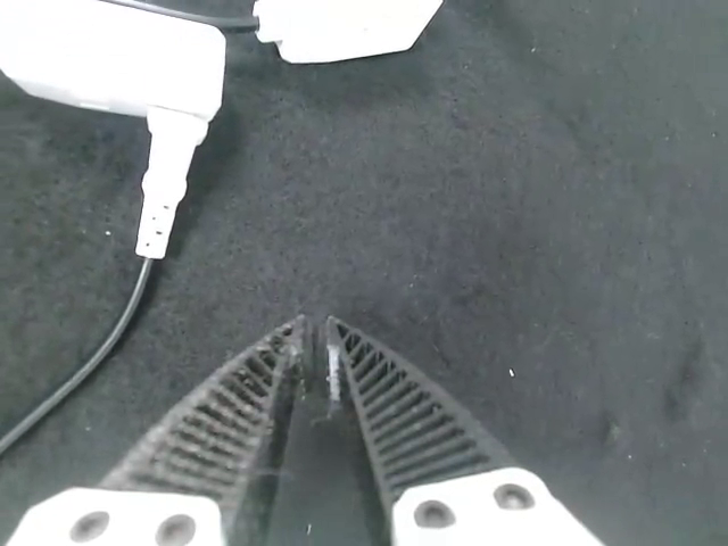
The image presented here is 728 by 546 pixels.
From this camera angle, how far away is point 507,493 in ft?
0.268

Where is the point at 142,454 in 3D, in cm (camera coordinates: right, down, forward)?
(-3.7, 3.2, 8.9)

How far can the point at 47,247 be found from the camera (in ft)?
0.436

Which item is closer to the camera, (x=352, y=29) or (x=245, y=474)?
(x=245, y=474)

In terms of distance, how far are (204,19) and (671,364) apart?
214mm

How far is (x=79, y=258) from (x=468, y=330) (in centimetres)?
12.1

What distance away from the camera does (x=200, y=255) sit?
5.78 inches

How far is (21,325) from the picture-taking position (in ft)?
0.423

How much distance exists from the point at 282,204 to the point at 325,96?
0.039 meters

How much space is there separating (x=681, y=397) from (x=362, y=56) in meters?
0.184

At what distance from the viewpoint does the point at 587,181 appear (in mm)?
205

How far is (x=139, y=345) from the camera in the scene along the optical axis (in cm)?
13.8

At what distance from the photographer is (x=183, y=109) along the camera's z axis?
0.124 metres

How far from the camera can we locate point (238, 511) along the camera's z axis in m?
0.080

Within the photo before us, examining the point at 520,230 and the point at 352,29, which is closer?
the point at 352,29

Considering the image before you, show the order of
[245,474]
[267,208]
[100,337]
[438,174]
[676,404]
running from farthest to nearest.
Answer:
[676,404], [438,174], [267,208], [100,337], [245,474]

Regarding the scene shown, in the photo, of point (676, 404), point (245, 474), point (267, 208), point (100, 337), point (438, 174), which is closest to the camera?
point (245, 474)

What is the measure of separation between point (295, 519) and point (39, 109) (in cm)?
13.2

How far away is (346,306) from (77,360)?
0.075 metres

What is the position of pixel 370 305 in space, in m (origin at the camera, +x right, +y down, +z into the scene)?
(0.004, 0.013, 0.165)

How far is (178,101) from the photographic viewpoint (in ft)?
0.401

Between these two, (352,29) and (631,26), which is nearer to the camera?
(352,29)

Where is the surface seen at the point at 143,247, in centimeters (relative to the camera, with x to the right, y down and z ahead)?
(-5.5, -0.5, 13.4)
